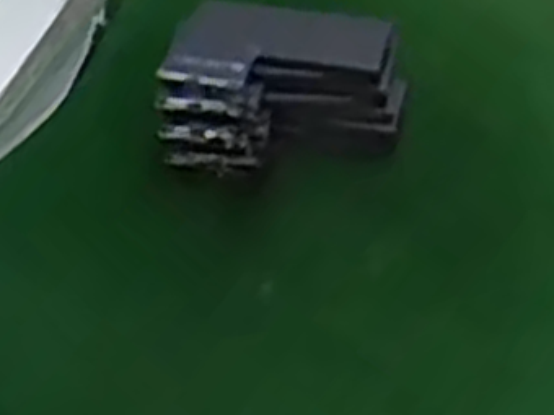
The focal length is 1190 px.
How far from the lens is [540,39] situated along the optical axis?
1.806 feet

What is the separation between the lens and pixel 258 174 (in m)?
0.49

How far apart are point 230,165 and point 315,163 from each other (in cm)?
3.5

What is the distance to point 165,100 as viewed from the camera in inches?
18.99

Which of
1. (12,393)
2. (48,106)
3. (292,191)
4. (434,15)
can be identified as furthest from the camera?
(434,15)

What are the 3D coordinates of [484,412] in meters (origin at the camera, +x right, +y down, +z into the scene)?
(0.069, 0.068, 0.399)

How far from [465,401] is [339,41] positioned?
164 mm

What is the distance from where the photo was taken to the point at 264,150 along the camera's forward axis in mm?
483

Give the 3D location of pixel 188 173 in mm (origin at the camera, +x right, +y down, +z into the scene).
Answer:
(-37, -14, 499)

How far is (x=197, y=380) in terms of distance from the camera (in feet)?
1.34

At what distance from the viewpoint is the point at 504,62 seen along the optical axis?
584 millimetres

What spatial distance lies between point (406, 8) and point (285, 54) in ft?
0.49

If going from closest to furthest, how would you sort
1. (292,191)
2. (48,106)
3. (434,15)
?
(292,191)
(48,106)
(434,15)

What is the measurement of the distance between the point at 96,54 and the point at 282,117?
113 mm

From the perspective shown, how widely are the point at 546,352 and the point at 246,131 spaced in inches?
5.70

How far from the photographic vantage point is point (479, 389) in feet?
1.33

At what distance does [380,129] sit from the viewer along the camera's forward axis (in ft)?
1.63

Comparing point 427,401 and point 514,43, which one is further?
point 514,43

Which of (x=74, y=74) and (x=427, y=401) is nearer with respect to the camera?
(x=427, y=401)

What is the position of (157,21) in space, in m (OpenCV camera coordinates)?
(-0.057, -0.088, 0.560)

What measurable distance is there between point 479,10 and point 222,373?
0.827ft

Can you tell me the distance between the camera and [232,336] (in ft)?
1.39

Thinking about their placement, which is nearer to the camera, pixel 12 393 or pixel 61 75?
pixel 12 393
